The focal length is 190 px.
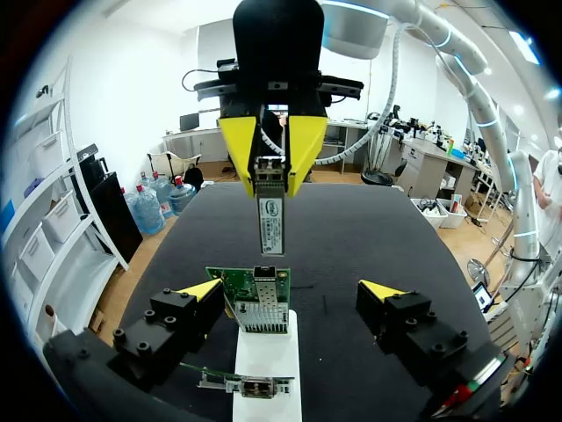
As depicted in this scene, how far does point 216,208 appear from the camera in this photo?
0.462m

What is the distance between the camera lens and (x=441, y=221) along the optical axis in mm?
1451

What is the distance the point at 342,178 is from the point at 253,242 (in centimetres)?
235.0

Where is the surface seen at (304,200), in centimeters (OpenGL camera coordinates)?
(3.9, 4.1, -50.0)

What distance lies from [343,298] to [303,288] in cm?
6.7

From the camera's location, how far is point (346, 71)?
6.641ft

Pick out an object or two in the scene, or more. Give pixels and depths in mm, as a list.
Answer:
- green network card [261,300]: 144 mm
- optical module [273,215]: 127 mm
- white stand [264,352]: 187 mm

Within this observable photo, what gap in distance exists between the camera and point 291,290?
0.908ft

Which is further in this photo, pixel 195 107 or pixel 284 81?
pixel 195 107

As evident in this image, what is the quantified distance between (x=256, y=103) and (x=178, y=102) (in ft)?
10.566

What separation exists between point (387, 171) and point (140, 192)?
2.774 m

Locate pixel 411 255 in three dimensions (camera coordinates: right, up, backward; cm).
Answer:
(26.1, -8.7, -32.8)

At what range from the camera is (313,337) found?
8.32 inches

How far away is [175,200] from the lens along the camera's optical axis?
1.325 m

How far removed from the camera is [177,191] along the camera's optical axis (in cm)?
133.4

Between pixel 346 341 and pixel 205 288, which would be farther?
pixel 346 341

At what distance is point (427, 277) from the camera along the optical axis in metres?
0.277
